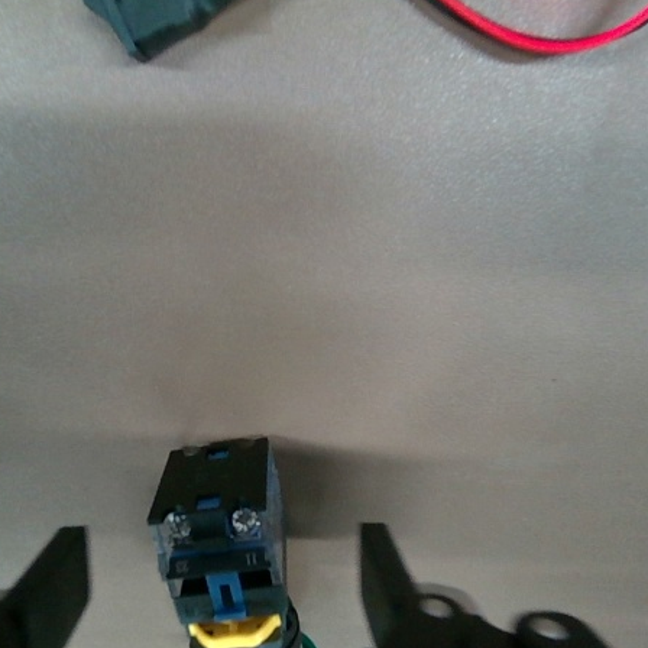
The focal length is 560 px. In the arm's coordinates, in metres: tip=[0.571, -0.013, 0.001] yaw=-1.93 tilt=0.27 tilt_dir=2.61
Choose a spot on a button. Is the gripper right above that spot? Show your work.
Button: pixel (216, 535)
Going straight down, the gripper lands at: (225, 545)
Offset right in the picture ≈ 0.001 m
Offset up in the picture ≈ 0.022 m
Picture right, in the arm's axes = (cos(yaw), sin(yaw)) = (cos(-1.93), sin(-1.93)) = (-0.352, -0.936)
Picture up, in the arm's axes = (-sin(yaw), cos(yaw)) = (0.936, -0.352)
Move = offset right × picture right + offset up × picture up = 0.001 × (-0.352, -0.936) + 0.022 × (0.936, -0.352) = (0.020, -0.009) m
Target = tip + move = (0.571, -0.013) + (0.020, -0.009) = (0.591, -0.022) m
Distance to move = √(0.020² + (-0.009)²) = 0.022 m
Lined up (within 0.02 m)? 0.022 ≥ 0.02, so no
